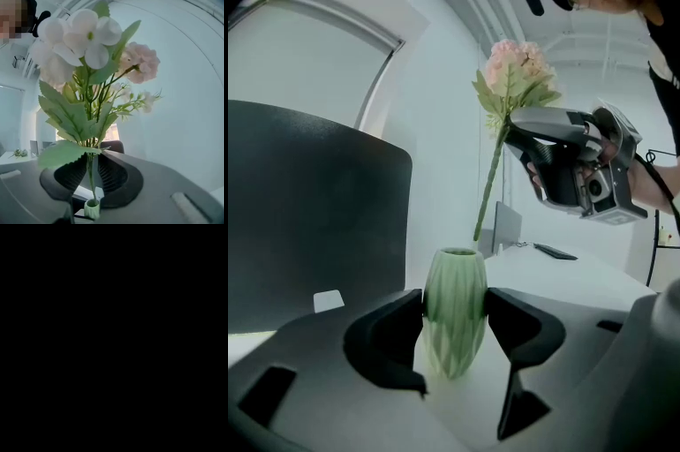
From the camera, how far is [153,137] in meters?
0.264

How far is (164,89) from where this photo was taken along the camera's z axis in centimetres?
27.3

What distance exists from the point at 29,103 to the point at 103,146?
82.17 inches

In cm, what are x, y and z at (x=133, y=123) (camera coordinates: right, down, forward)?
(8.2, 4.4, 30.0)

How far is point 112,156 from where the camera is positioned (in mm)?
82

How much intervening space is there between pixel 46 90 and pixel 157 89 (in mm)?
342

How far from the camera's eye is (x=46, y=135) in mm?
876

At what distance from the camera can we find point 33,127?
1.148 m

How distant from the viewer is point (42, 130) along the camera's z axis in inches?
38.11

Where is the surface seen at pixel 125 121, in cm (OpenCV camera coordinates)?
(5.4, 3.9, 31.1)

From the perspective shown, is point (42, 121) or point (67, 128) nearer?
point (67, 128)

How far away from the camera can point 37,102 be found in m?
1.179

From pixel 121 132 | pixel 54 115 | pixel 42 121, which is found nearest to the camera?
pixel 54 115

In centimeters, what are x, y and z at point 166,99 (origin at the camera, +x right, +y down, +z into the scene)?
(20.3, -4.5, 26.7)

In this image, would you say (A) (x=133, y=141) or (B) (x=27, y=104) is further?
(B) (x=27, y=104)

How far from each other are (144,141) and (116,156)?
23.0cm

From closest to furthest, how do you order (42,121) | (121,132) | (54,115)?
(54,115) < (121,132) < (42,121)

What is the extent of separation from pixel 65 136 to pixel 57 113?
35 millimetres

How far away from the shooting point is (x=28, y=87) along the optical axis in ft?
3.713

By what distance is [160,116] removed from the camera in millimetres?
267

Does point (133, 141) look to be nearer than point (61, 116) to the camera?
No

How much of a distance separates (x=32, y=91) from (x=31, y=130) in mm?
985

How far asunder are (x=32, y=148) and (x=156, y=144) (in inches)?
61.42
